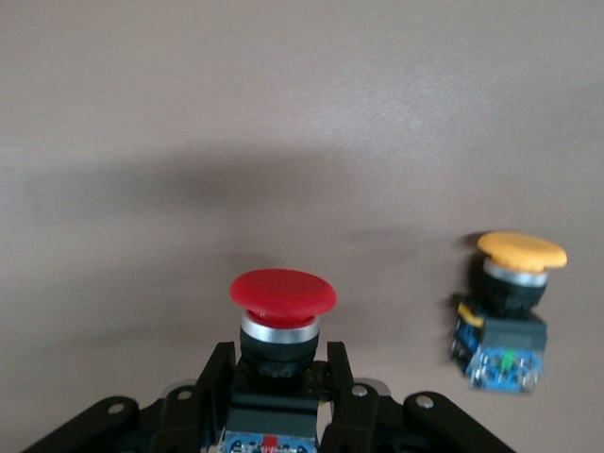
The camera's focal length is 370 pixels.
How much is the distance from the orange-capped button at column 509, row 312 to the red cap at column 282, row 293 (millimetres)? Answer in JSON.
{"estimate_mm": 121}
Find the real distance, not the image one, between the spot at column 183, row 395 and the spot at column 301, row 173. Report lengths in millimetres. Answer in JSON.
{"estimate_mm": 116}
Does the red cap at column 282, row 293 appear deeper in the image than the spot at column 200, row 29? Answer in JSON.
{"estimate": false}
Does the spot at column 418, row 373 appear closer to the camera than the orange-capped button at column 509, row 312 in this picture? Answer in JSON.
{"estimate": false}
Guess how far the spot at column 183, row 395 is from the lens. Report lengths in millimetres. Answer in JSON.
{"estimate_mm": 114}
